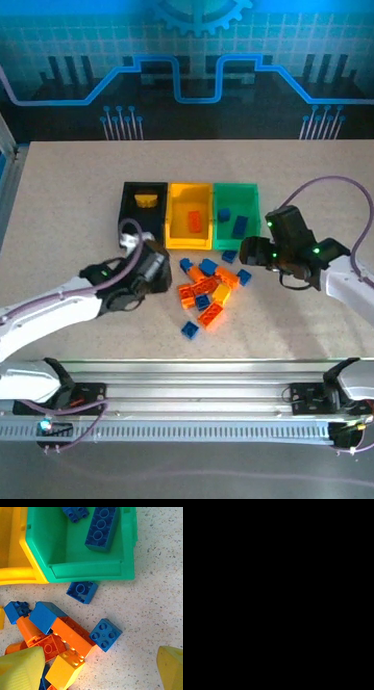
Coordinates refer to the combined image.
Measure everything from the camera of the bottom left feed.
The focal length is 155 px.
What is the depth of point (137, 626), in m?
0.207
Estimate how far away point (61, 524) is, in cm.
23.3
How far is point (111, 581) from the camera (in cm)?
22.3
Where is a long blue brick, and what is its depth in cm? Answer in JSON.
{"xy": [101, 526], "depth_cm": 21.6}
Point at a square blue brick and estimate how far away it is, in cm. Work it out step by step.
Pixel: (105, 635)
Endpoints: (96, 644), (113, 624)
Apparent size = √((113 − 96)² + (644 − 624)²) = 26 px
Physical size ≈ 3.4 cm
Depth = focal length × physical size ÷ apparent size = 155 × 3.4 ÷ 26 = 20.3 cm
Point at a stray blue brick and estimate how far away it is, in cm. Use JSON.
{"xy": [82, 591], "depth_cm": 21.9}
